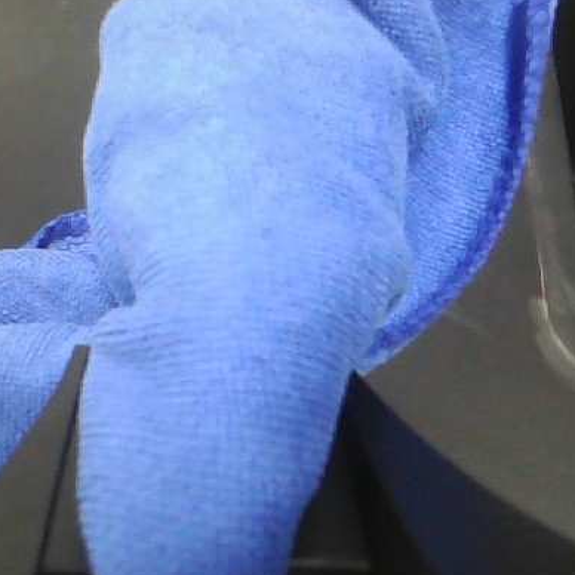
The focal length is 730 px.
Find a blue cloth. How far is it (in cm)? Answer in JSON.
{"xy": [311, 123], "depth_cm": 11.4}
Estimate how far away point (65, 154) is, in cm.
50.7
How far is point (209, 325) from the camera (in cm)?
9.6
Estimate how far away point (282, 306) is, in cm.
9.7
